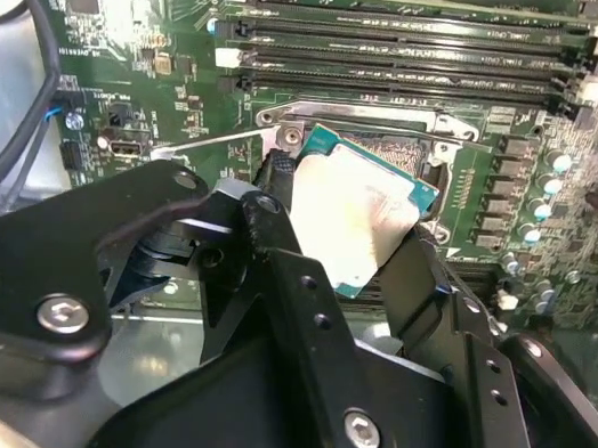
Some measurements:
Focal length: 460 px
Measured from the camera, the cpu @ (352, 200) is 5.5 inches away.
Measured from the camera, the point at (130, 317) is 10.3 inches away.
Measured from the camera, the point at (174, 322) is 10.3 inches away.
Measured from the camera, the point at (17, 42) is 8.2 inches away.
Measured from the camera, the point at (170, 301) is 10.5 inches away.
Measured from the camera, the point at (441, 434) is 3.0 inches away.
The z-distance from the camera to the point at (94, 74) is 7.9 inches.
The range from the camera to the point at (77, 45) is 7.6 inches.
